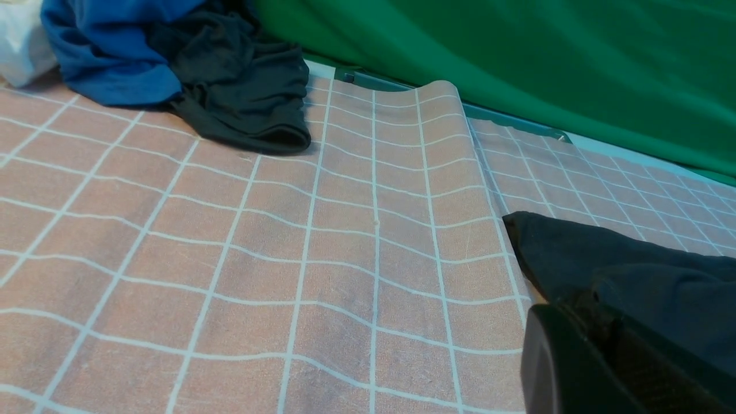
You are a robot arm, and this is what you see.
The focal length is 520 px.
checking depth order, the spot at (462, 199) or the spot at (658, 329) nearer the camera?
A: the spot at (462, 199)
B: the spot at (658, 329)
B
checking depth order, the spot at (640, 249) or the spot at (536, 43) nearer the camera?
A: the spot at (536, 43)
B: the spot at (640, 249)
B
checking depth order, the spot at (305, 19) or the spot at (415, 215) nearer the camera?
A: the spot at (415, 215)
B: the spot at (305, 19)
A
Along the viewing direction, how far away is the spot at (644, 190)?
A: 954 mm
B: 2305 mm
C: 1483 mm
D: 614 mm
D
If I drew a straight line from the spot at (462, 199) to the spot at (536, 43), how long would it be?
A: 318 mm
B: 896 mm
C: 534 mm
A
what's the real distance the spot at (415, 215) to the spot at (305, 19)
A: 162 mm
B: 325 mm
B
